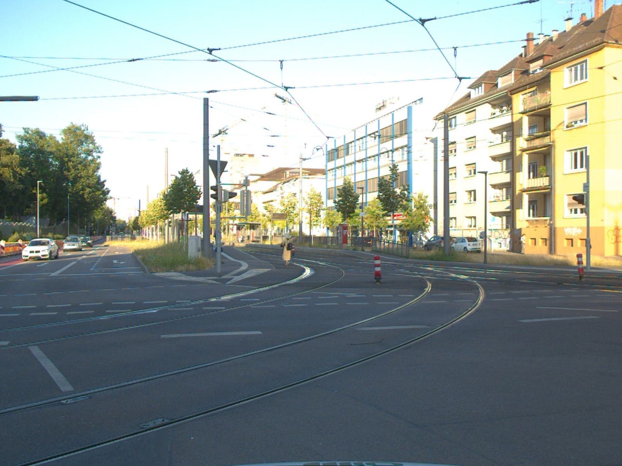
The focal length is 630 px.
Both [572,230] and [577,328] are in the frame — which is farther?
[572,230]

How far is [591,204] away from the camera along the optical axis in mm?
47063

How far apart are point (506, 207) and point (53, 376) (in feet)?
196

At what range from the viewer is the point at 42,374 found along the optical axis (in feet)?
23.0

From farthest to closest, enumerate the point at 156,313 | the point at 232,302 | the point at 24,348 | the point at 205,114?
the point at 205,114 > the point at 232,302 > the point at 156,313 > the point at 24,348

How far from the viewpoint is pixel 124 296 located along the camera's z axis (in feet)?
52.1

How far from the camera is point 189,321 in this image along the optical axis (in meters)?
11.2

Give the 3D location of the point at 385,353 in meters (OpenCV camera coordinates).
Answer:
(0.96, 1.48, 8.08)

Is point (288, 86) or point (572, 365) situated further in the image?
point (288, 86)

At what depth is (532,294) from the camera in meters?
15.1

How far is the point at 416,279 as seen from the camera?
20013 millimetres

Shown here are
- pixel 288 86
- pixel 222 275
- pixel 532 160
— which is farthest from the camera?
pixel 532 160

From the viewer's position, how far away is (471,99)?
68.7m

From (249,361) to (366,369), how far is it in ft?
4.80

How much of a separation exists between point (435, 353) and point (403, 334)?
1.53 meters

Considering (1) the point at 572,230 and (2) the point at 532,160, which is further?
(2) the point at 532,160

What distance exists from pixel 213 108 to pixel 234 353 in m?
26.9

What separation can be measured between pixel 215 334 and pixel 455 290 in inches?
335

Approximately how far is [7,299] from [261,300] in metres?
6.76

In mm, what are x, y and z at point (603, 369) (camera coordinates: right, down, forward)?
(3261, 1451, 6947)

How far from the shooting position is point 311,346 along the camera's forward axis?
340 inches

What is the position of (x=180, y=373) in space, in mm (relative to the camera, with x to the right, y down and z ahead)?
(-1463, 1505, 7063)

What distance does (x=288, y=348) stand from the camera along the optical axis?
27.7 ft
